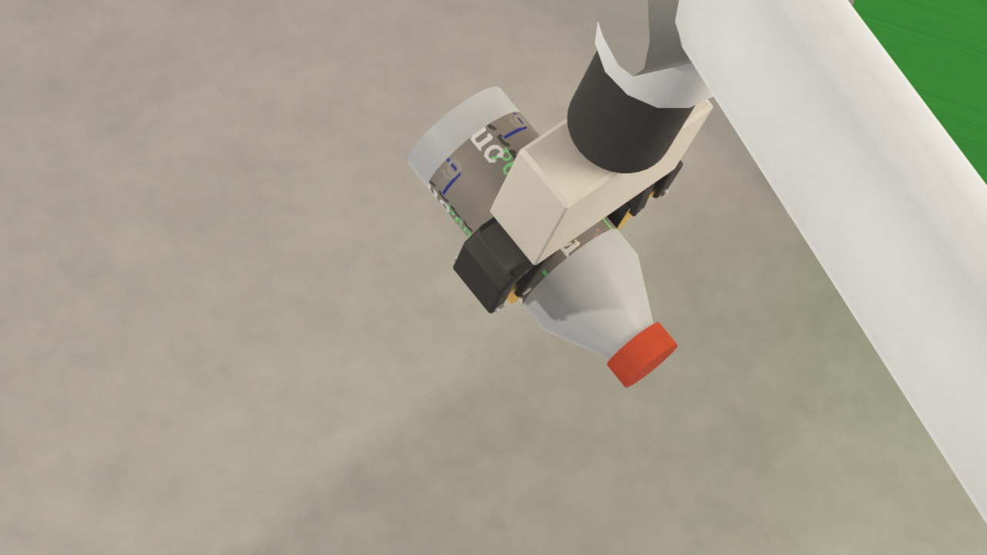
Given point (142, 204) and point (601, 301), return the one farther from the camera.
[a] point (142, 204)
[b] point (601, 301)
[a] point (142, 204)
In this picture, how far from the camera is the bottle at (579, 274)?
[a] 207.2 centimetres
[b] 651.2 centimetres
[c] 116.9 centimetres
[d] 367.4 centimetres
[c] 116.9 centimetres
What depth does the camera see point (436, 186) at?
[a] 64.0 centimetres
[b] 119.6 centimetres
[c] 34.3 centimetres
[b] 119.6 centimetres
